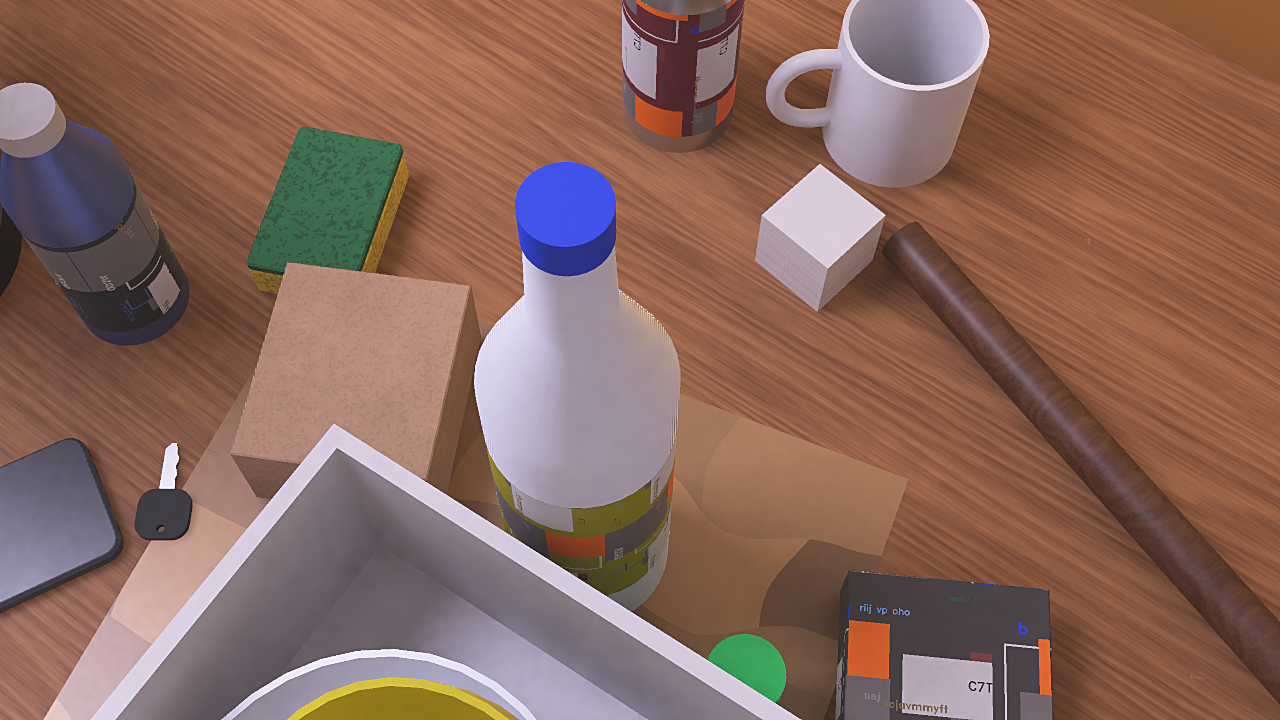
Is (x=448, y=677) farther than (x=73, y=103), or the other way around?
(x=73, y=103)

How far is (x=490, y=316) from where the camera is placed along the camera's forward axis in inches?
29.60

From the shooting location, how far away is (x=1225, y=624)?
65.9 cm

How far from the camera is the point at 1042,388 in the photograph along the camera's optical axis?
0.707 metres

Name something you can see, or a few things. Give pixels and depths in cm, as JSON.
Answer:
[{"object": "key", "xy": [165, 504], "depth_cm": 69.9}, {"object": "bottle", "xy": [87, 220], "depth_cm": 64.5}]

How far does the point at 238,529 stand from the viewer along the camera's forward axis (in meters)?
0.697

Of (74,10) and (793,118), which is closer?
(793,118)

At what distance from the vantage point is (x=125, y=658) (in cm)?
66.7

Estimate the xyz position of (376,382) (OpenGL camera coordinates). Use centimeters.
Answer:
(-12.3, -1.1, -67.3)

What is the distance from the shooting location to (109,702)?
0.538m

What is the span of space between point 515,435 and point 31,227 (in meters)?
0.279

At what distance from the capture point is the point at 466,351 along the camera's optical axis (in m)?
0.708

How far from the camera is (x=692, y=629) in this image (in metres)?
0.676

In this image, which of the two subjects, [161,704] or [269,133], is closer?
[161,704]

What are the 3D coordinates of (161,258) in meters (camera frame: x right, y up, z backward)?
(-0.237, 0.050, -0.711)

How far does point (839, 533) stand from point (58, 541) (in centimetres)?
37.5

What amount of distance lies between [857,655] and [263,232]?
0.366m

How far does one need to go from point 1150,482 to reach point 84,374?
533 mm
